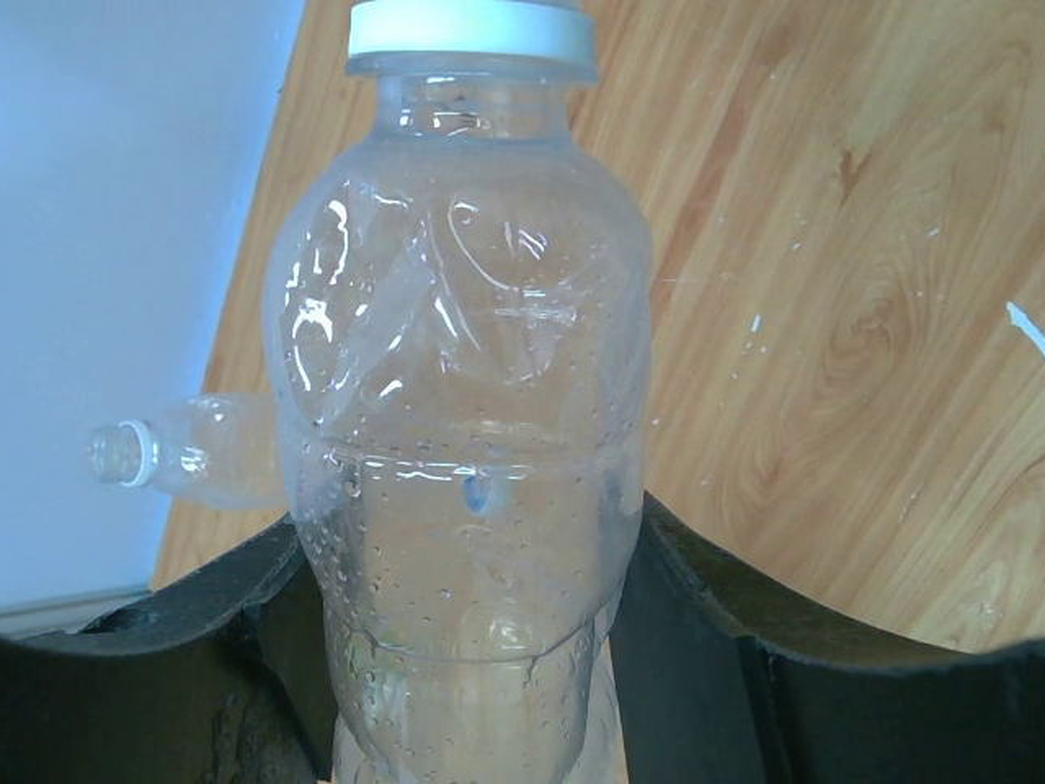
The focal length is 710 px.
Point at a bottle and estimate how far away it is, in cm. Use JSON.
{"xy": [198, 453], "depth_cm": 34.4}
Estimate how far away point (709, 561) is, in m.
0.10
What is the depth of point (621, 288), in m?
0.09
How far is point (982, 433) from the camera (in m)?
0.27
